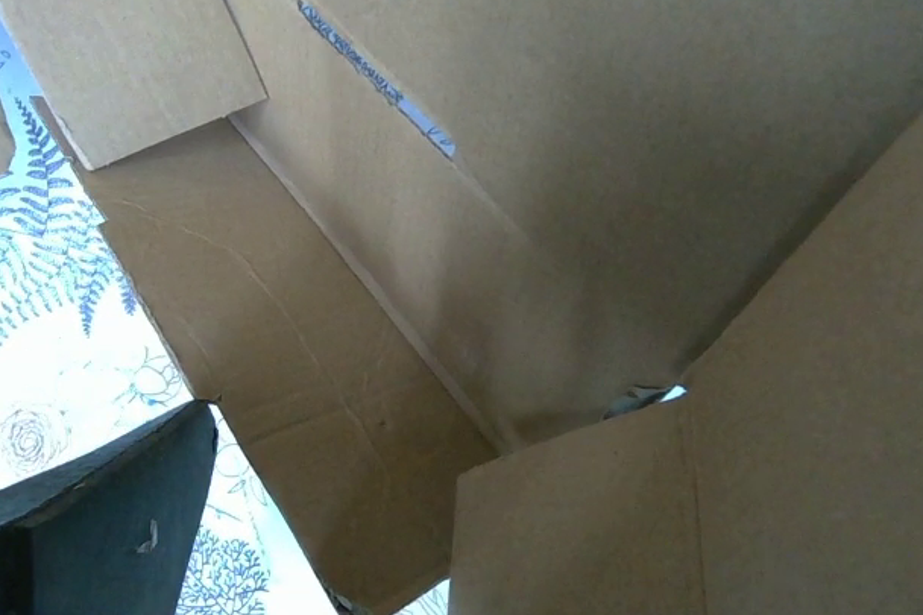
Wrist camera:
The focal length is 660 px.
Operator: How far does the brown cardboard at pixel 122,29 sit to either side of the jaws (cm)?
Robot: Best guess: 8 cm to the left.
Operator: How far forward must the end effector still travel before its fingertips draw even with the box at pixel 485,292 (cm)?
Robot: 2 cm from the fingertips.
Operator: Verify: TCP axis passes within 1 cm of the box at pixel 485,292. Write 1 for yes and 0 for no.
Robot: 0
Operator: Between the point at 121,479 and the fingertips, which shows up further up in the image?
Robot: In the image, the fingertips appear further up.
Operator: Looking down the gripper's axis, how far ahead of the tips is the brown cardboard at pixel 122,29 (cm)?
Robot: That'd be 10 cm.
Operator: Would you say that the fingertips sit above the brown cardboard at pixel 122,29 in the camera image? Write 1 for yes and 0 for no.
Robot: 0.
